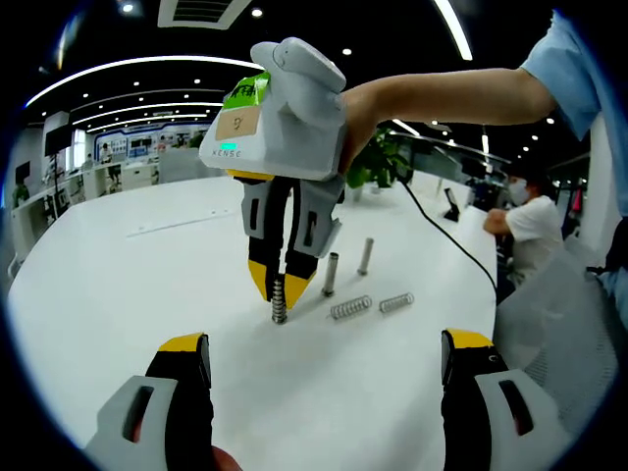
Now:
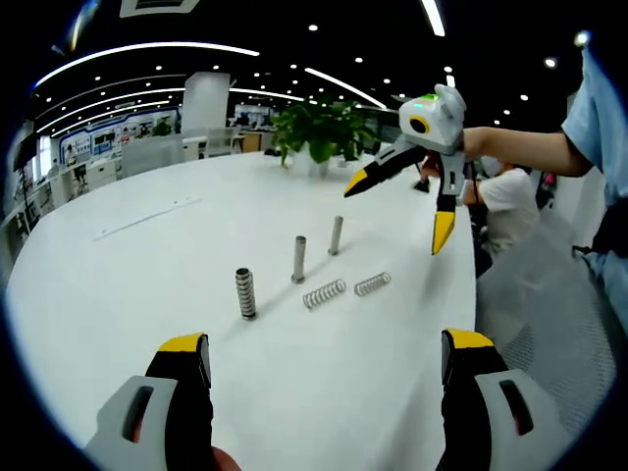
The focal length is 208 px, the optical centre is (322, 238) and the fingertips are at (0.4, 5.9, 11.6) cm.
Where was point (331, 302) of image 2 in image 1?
[356, 316]
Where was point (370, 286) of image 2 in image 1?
[394, 304]
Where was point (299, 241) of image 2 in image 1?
[332, 257]
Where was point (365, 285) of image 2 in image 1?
[389, 303]
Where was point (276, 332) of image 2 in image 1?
[302, 339]
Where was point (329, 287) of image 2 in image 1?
[356, 301]
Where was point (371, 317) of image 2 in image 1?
[392, 333]
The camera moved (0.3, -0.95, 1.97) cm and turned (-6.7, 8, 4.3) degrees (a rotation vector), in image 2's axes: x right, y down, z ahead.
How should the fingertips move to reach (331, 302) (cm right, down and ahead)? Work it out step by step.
Same point in image 1: (356, 316)
Lens distortion: too large to triangulate
Depth ≈ 22.7 cm
Right of the camera ≈ 1.0 cm
Down from the camera ≈ 7.3 cm
From the fingertips = (right, down, depth) - fingertips = (1.0, 7.3, 22.7) - (0.4, 5.9, 11.6) = (0.6, 1.4, 11.1) cm
Would the fingertips close on that exact spot? no
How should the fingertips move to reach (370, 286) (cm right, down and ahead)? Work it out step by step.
Same point in image 1: (394, 304)
Lens distortion: too large to triangulate
Depth ≈ 24.8 cm
Right of the camera ≈ 5.9 cm
Down from the camera ≈ 5.9 cm
From the fingertips = (right, down, depth) - fingertips = (5.9, 5.9, 24.8) - (0.4, 5.9, 11.6) = (5.5, 0.0, 13.2) cm
Would the fingertips close on that exact spot? no
